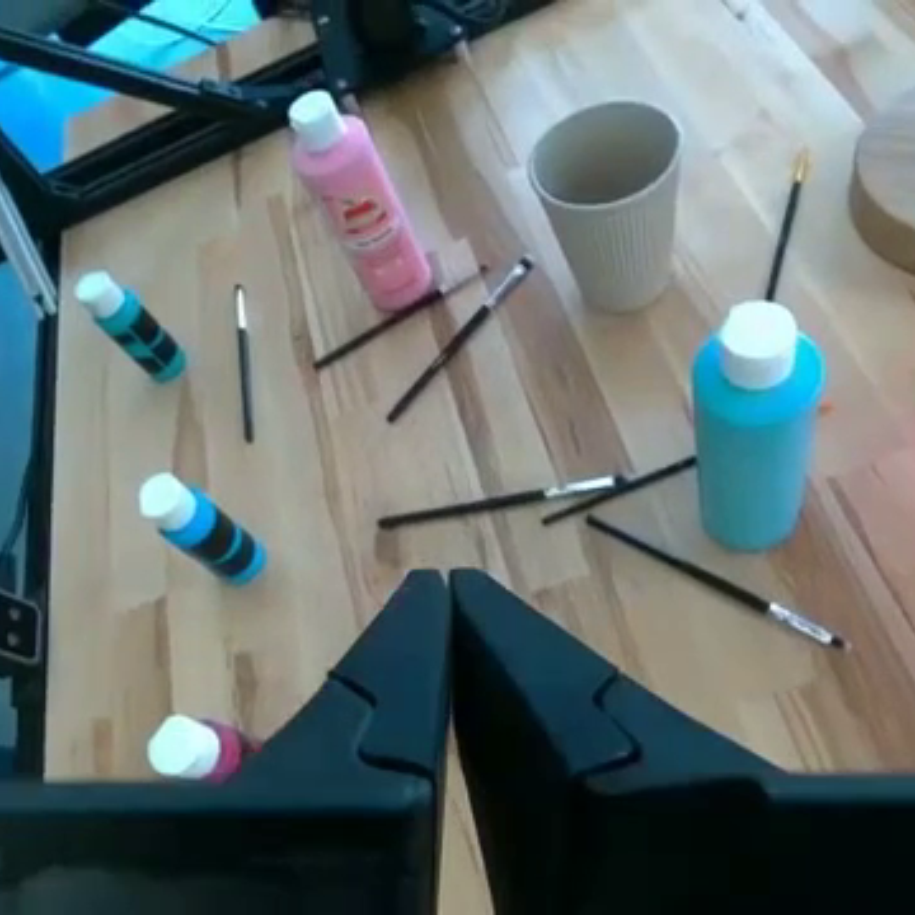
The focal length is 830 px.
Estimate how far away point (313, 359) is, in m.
0.60
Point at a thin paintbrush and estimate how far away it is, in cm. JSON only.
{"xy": [761, 606], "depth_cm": 41.5}
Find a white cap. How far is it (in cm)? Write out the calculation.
Location: (761, 326)
Opposite edges: (758, 301), (758, 390)
Apparent size = 390 - 301 = 89 px
True size ≈ 3.4 cm
Distance = focal length · true size / apparent size = 830 · 3.4 / 89 = 31.7 cm
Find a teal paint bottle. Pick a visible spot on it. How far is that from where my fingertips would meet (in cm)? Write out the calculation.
Where the fingertips would meet: pixel (460, 598), depth ≈ 10.9 cm
Teal paint bottle: pixel (113, 303), depth ≈ 58.0 cm
Ahead = object depth - fingertip depth = 58.0 - 10.9 = 47.1 cm
Right of the fingertips ≈ -19.9 cm
Down from the fingertips ≈ -12.8 cm
Total distance = √(ahead² + right² + down²) = √(47.1² + (-19.9)² + (-12.8)²) = 52.7 cm
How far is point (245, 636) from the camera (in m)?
0.52
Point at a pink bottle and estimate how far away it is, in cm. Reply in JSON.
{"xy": [344, 176], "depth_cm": 49.3}
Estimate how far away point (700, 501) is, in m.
0.43
